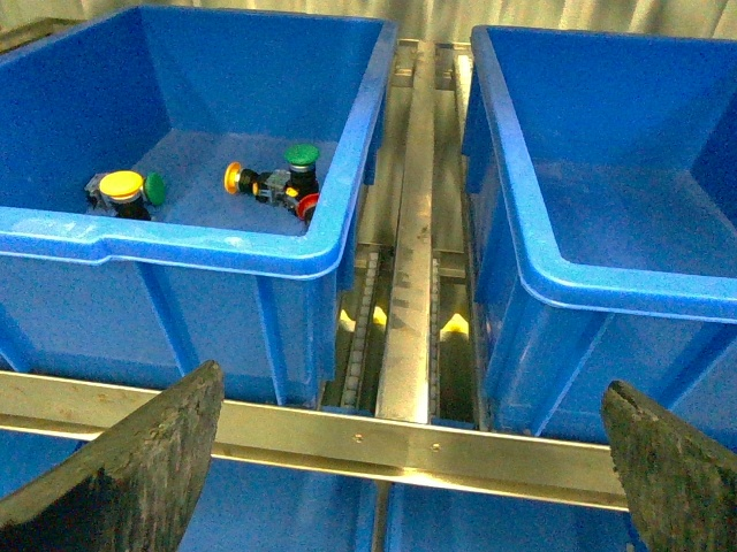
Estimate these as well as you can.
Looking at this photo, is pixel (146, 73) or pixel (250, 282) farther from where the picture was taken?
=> pixel (146, 73)
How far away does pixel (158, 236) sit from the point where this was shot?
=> approx. 230 mm
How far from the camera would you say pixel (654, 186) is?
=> approx. 619 mm
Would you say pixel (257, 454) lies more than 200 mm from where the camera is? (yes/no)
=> yes
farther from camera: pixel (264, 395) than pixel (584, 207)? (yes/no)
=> no
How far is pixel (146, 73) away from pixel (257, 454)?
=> approx. 531 mm
